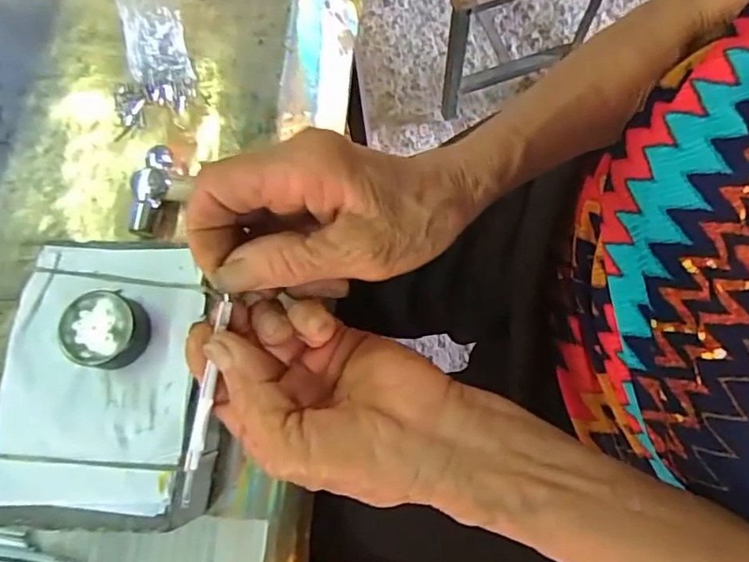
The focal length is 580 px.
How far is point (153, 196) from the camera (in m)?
0.38
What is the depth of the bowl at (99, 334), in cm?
29.9
